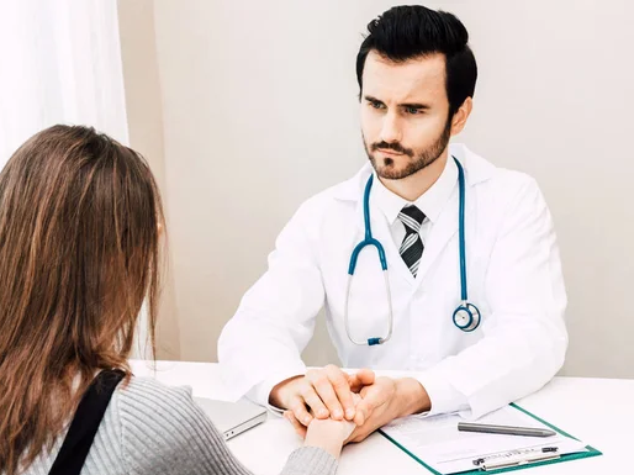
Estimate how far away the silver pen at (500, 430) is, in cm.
129.3
